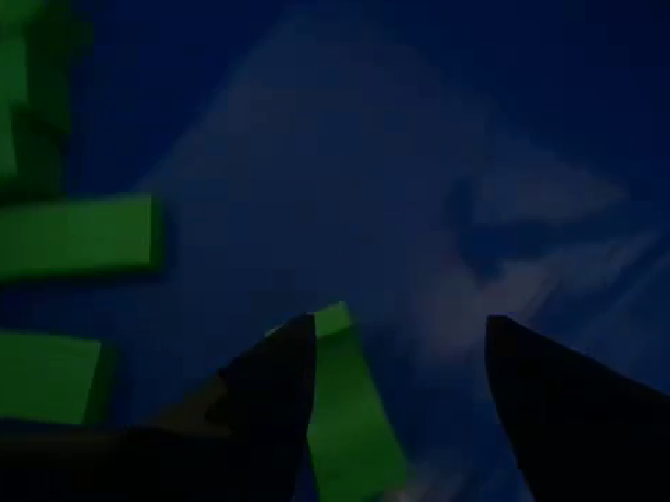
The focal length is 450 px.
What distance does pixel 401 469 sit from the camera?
0.491ft

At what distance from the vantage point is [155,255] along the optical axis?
183 millimetres

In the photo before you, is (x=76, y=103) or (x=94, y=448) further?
(x=76, y=103)

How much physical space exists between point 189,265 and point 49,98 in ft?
0.302

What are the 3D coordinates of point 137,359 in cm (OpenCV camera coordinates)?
(-7.6, 4.2, 17.9)

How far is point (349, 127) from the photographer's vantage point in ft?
0.666

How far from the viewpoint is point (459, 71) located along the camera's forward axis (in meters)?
0.208

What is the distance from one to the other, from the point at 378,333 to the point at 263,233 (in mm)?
63

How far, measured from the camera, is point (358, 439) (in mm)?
152

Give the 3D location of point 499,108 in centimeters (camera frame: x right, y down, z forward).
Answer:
(7.5, -6.6, 20.3)

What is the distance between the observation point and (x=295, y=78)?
0.210 meters

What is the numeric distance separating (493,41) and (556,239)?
3.94 inches

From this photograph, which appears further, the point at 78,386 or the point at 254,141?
the point at 254,141

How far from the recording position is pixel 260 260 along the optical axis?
18.9 centimetres

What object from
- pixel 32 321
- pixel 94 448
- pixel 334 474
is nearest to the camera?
pixel 94 448

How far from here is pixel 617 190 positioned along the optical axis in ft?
0.623

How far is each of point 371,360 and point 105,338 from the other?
105 mm

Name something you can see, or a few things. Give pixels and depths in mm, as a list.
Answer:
- lone green block (351, 417): 154 mm
